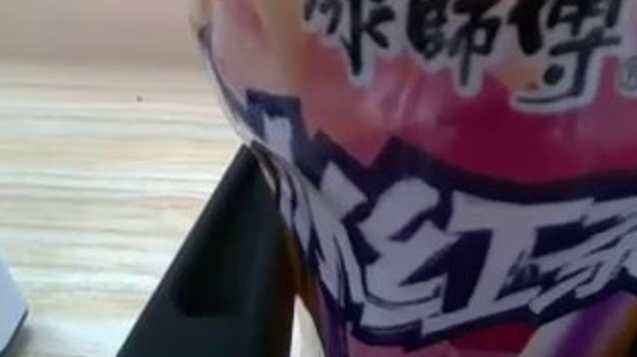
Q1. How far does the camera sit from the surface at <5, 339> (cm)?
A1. 19.3 centimeters or so.

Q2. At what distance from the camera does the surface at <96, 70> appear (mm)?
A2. Depth: 333 millimeters.

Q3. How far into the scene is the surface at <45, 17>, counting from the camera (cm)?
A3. Roughly 38.3 centimeters.

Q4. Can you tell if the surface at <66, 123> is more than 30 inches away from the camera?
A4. no

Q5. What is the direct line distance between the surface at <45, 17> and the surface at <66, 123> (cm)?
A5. roughly 11.4 centimeters

